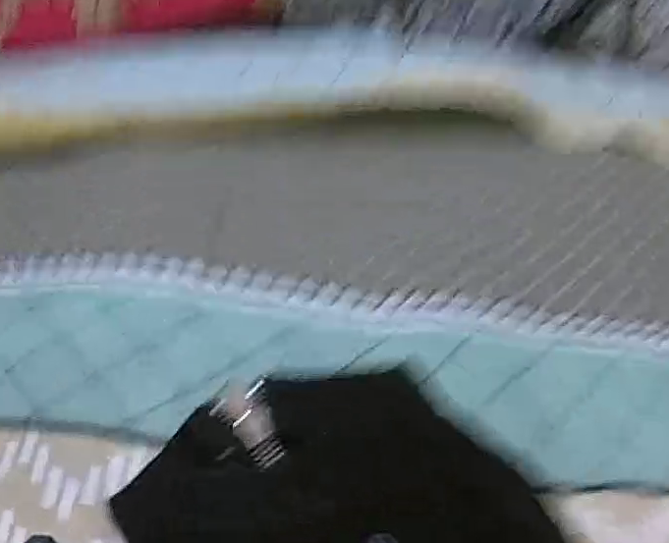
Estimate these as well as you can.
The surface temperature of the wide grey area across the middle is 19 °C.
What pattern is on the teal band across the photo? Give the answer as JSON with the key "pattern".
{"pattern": "dark crossing diagonal lines"}
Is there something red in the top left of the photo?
Yes, there is.
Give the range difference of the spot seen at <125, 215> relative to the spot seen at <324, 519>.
Around 13.3cm deeper.
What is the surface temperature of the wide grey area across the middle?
19 °C
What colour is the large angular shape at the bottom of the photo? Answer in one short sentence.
The large angular shape is black.
